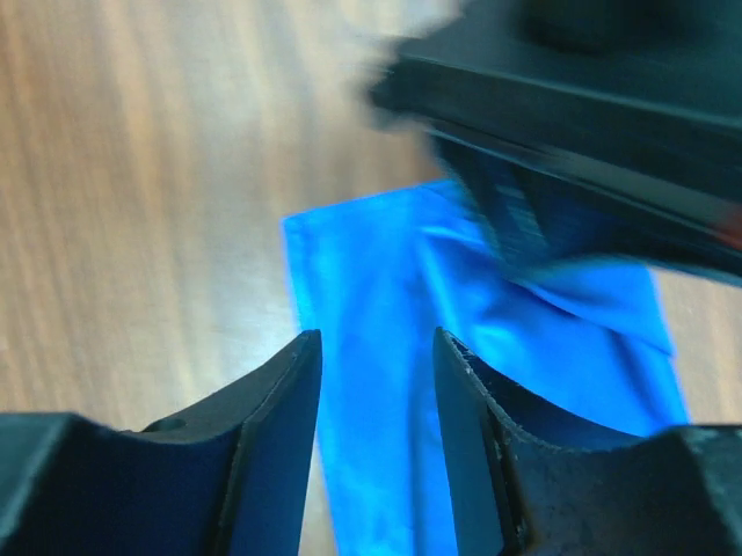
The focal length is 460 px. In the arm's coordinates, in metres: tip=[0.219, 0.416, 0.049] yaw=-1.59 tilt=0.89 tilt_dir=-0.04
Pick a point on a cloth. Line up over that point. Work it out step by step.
Cloth: at (390, 266)
Where the gripper would land: (374, 330)
Gap right in the picture: about 0.005 m
Gap up in the picture: about 0.026 m
Picture right, in the arm's axes = (cos(yaw), sin(yaw)) = (cos(-1.59), sin(-1.59)) = (-0.019, -1.000)
Picture up, in the arm's axes = (-sin(yaw), cos(yaw)) = (1.000, -0.019)
Move = gap right * picture right + gap up * picture up = 0.005 * (-0.019, -1.000) + 0.026 * (1.000, -0.019) = (0.026, -0.005) m
Goal = tip + move = (0.219, 0.416) + (0.026, -0.005) = (0.245, 0.411) m
Length of the move = sqrt(0.026^2 + (-0.005)^2) = 0.026 m
Lined up before moving (within 0.02 m)? 0.026 >= 0.02, so no
